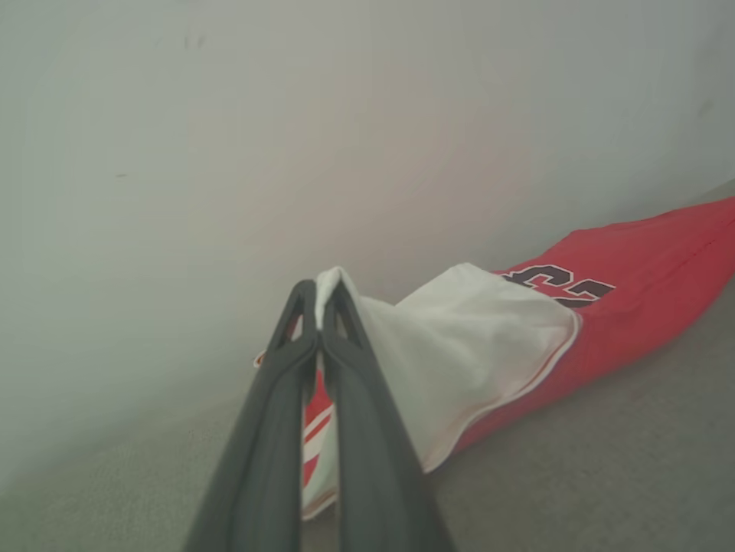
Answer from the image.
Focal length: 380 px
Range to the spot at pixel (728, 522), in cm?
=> Around 16.7 centimeters.
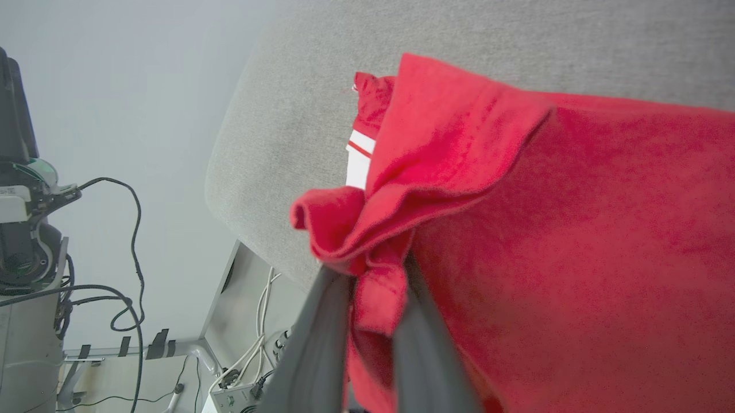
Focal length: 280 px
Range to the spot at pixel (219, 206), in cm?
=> Around 47.6 centimeters.
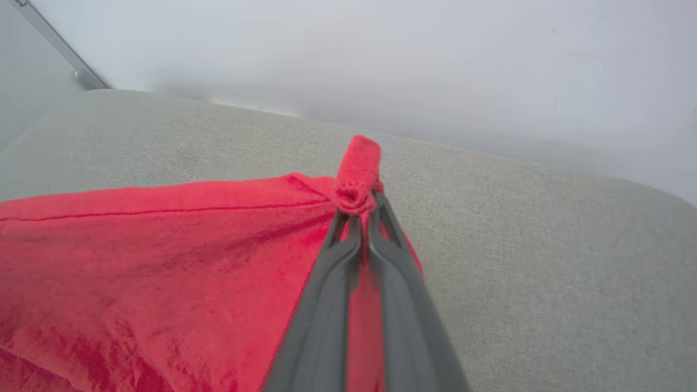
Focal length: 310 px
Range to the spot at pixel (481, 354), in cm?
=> Around 27.2 centimeters.
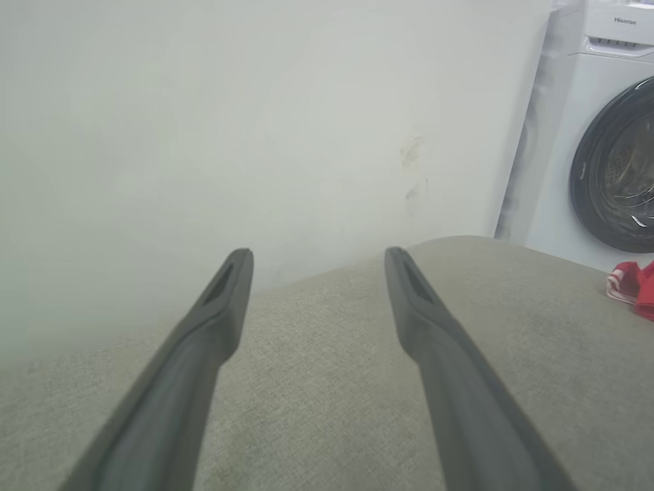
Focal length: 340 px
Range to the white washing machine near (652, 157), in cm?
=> Around 85.6 centimeters.
